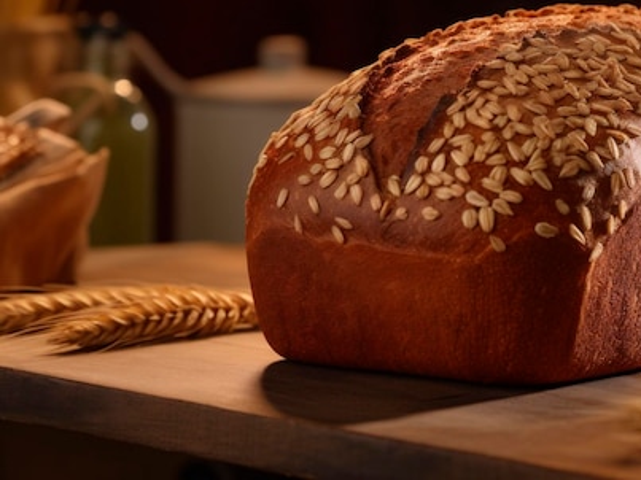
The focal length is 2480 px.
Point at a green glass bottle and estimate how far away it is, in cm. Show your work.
Position in the image: (121, 140)
Edges: (107, 15), (131, 243)
Apparent size = sqrt((131 - 107)**2 + (243 - 15)**2) = 229 px
Physical size ~ 15.1 cm
Depth = focal length * physical size / apparent size = 2480 * 15.1 / 229 = 163.5 cm
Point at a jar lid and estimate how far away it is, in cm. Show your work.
Position in the image: (271, 77)
Edges: (188, 89), (344, 72)
Apparent size = sqrt((344 - 188)**2 + (89 - 72)**2) = 157 px
Physical size ~ 11.2 cm
Depth = focal length * physical size / apparent size = 2480 * 11.2 / 157 = 176.9 cm
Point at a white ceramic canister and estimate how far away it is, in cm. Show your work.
Position in the image: (236, 134)
Edges: (175, 237), (293, 35)
Apparent size = sqrt((293 - 175)**2 + (237 - 35)**2) = 234 px
Physical size ~ 16.6 cm
Depth = focal length * physical size / apparent size = 2480 * 16.6 / 234 = 175.9 cm
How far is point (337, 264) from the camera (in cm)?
119.4
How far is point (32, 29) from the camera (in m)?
1.664
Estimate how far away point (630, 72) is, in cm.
122.8
